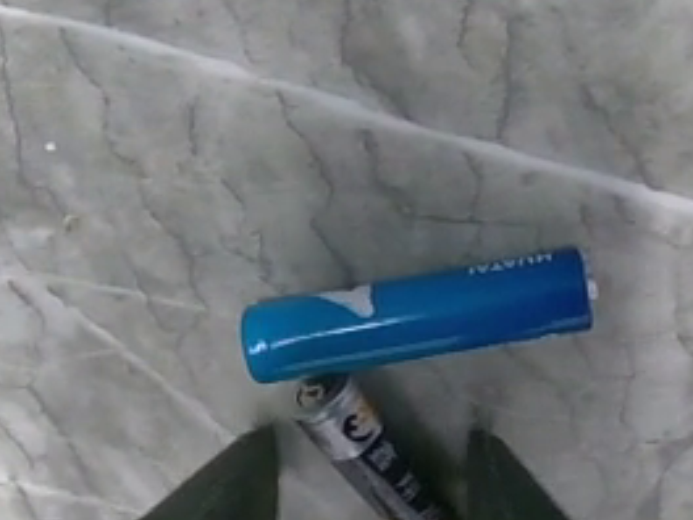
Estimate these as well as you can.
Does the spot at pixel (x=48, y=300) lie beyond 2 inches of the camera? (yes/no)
Yes
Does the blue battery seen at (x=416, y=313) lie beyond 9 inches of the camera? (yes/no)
No
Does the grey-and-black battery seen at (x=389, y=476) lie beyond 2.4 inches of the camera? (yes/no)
Yes
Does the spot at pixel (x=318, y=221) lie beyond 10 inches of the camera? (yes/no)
No
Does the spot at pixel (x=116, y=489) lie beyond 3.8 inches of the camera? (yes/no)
Yes
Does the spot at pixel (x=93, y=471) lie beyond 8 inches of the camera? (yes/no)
No
